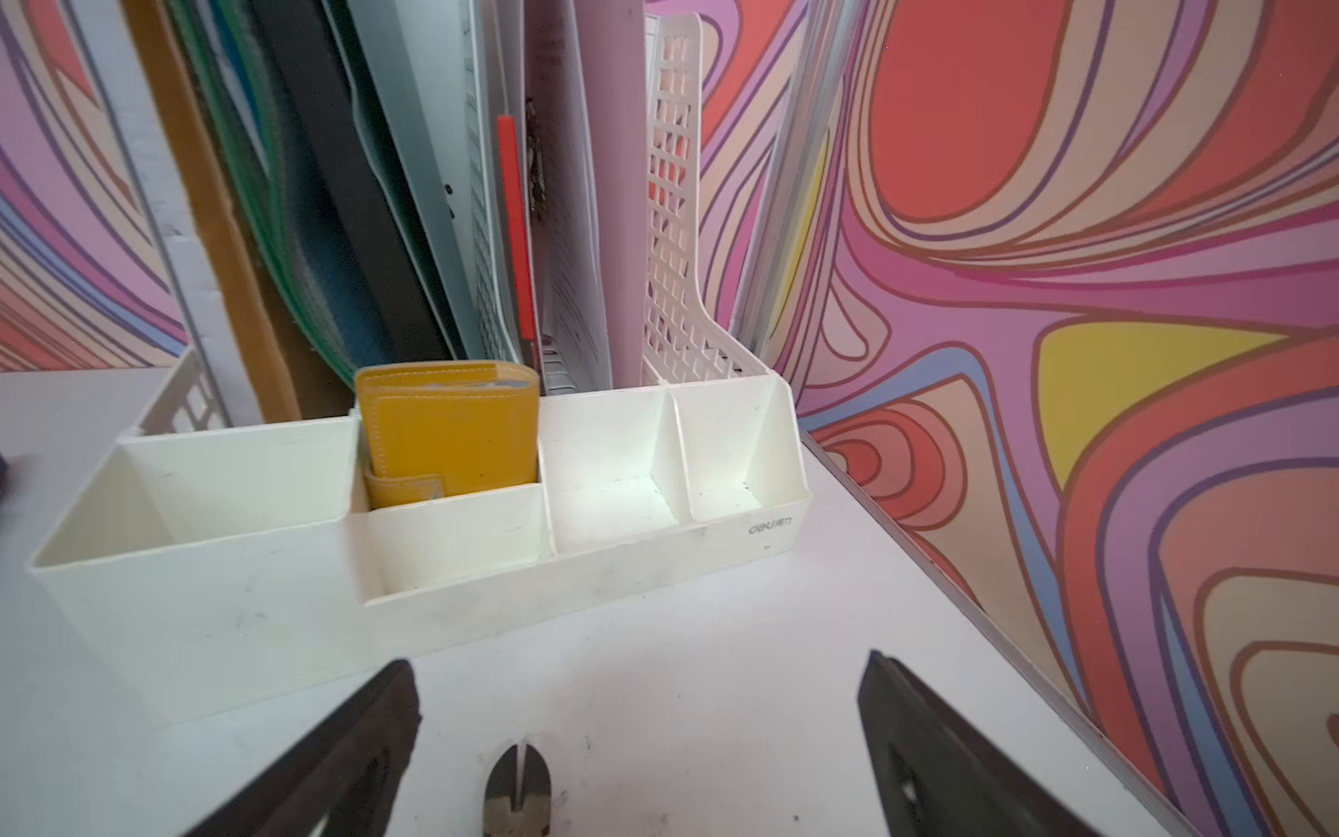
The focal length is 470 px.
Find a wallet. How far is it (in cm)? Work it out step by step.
Pixel: (448, 413)
Opposite edges: (444, 361), (457, 494)
Size in pixels = sqrt((457 - 444)**2 + (494 - 361)**2) = 134 px
True size ~ 6.0 cm
Distance = focal length * true size / size in pixels = 470 * 6.0 / 134 = 21.0 cm
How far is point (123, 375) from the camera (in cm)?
34.3
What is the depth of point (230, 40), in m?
0.157
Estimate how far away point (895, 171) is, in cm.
35.2
